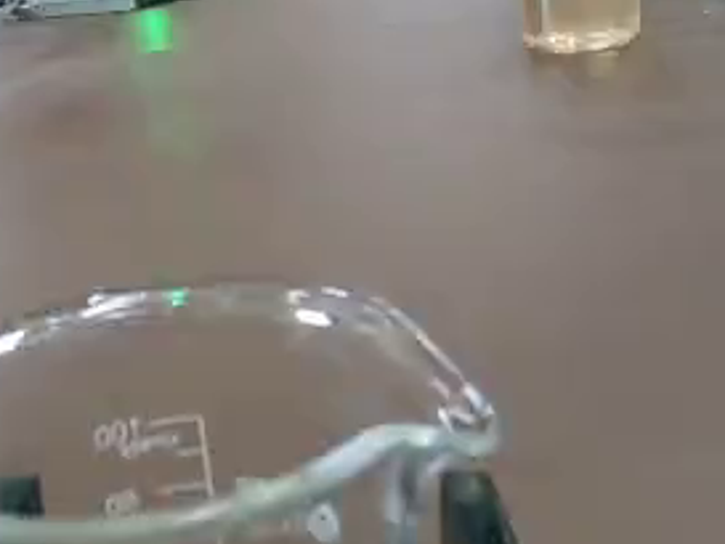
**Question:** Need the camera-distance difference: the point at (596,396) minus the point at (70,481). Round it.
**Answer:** Roughly 8 cm.

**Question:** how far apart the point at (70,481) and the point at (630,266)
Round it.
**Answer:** Roughly 19 cm.

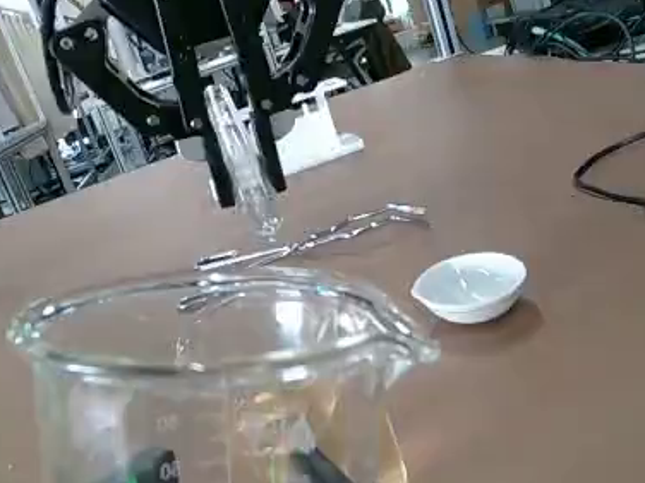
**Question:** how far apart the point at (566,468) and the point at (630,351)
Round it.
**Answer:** Roughly 9 cm.

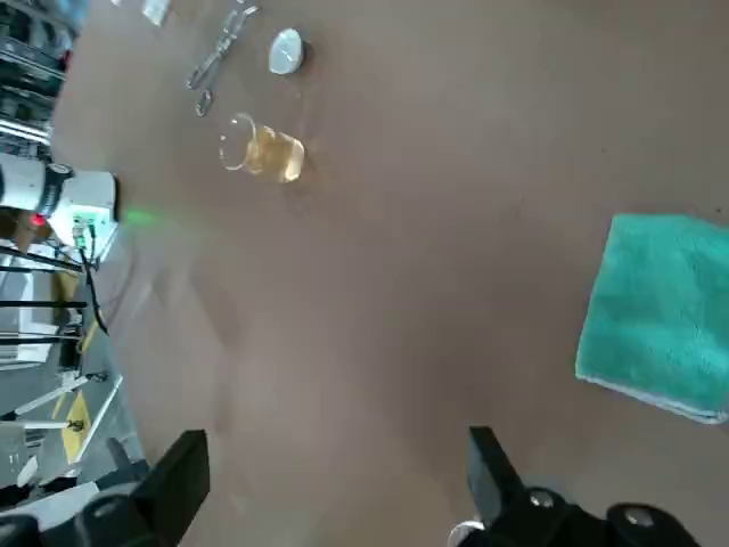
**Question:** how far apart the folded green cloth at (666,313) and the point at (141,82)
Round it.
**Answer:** Roughly 115 cm.

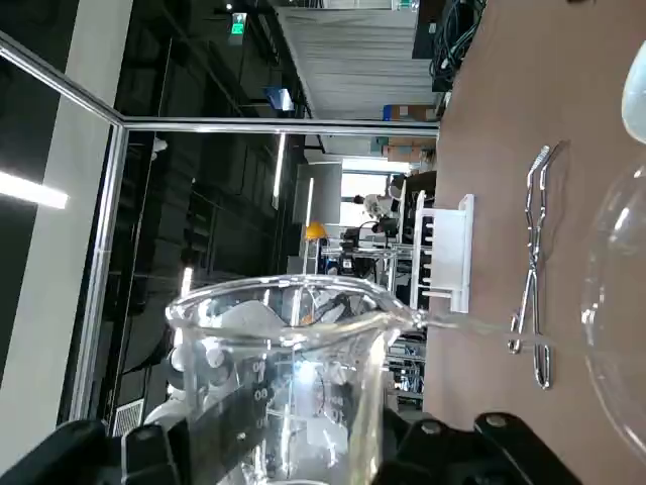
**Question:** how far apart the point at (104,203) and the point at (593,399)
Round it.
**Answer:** Roughly 148 cm.

